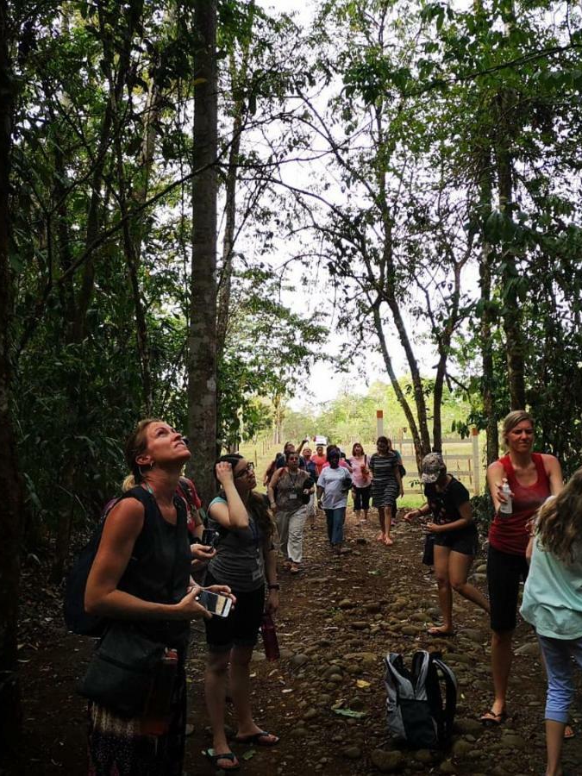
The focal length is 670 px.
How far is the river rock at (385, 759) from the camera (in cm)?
391.6
